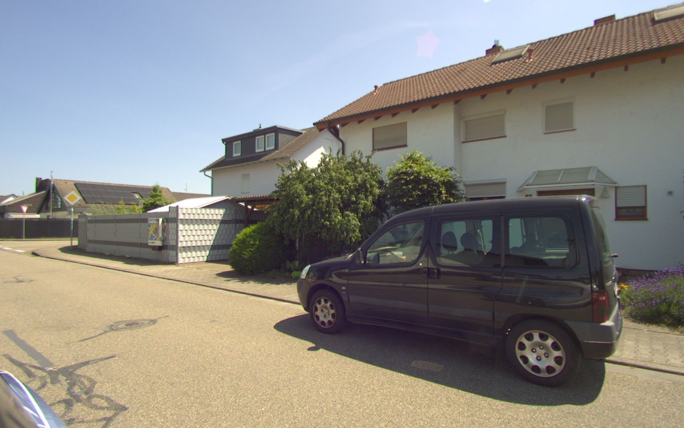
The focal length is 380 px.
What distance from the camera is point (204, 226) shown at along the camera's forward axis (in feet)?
47.4

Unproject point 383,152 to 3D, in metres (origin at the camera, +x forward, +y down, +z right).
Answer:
(14.06, -2.24, 1.54)

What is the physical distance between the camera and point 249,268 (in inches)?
411

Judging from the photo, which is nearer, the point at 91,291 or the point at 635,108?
the point at 91,291

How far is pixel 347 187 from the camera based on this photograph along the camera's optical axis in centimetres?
1042

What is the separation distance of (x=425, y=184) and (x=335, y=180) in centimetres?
242

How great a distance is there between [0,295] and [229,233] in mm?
7955

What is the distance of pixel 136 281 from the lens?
10292mm

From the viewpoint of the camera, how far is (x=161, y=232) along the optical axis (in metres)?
13.8

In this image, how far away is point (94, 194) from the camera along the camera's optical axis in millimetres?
46147

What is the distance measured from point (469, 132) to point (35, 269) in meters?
15.7

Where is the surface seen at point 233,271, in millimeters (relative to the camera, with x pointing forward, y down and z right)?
(11850, 1773, -3442)

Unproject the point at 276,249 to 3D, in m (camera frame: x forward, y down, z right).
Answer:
(10.58, 0.97, -1.86)

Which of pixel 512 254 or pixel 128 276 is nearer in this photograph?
pixel 512 254

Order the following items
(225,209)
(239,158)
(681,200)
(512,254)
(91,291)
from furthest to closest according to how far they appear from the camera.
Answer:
(239,158) → (225,209) → (681,200) → (91,291) → (512,254)

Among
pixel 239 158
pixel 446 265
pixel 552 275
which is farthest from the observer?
pixel 239 158

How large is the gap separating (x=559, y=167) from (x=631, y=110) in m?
2.13

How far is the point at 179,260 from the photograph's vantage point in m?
13.6

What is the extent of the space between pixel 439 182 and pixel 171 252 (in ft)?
32.5

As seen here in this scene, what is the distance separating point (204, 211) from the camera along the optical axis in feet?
47.5

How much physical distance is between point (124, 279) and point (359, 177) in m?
7.32

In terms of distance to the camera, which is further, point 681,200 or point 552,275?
point 681,200

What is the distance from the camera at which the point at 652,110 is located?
9895 mm
